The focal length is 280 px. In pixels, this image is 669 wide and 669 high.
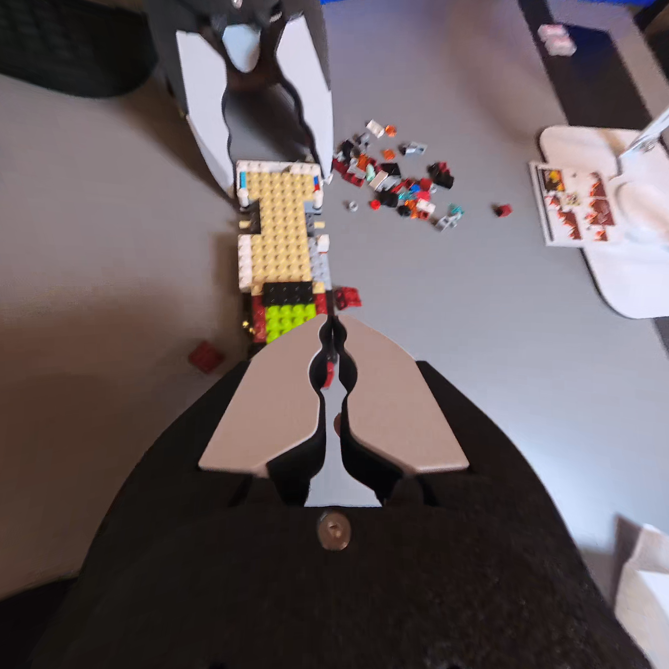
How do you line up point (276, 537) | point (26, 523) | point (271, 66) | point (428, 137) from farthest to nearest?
point (428, 137) → point (271, 66) → point (26, 523) → point (276, 537)

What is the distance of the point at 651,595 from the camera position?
156mm

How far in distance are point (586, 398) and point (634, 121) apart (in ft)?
1.23

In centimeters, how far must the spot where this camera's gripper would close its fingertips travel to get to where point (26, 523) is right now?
19.9

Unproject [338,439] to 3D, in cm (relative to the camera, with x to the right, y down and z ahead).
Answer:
(0.2, 7.1, 18.8)

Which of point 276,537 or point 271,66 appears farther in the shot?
point 271,66

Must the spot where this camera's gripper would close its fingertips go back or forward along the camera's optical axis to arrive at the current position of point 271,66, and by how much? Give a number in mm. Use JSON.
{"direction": "forward", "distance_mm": 78}

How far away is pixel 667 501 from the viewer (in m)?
0.21

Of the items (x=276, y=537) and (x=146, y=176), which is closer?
(x=276, y=537)

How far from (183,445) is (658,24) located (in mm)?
3395

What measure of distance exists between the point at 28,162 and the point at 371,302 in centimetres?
27.7

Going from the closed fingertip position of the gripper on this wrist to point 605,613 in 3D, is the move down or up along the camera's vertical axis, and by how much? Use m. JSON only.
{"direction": "down", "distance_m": 0.052}

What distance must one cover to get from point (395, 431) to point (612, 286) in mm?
314

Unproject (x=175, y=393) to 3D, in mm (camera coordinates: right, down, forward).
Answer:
(-103, 38, 181)

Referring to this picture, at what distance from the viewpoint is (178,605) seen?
1.63 inches

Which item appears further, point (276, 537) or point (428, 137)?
point (428, 137)

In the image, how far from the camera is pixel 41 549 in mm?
149

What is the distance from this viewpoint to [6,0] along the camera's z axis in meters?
0.22

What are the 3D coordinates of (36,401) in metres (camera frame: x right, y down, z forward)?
(-0.178, 0.040, 0.168)

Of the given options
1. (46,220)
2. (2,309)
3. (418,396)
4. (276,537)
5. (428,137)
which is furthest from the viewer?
(428,137)

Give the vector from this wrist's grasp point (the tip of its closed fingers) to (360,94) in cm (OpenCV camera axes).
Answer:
(2.7, -23.5, 14.0)

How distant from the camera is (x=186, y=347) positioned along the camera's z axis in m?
0.19

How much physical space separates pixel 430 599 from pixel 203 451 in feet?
0.17

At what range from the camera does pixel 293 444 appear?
0.07m

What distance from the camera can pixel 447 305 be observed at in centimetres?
23.1

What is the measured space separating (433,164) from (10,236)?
338mm

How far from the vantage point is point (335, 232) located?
0.23 m
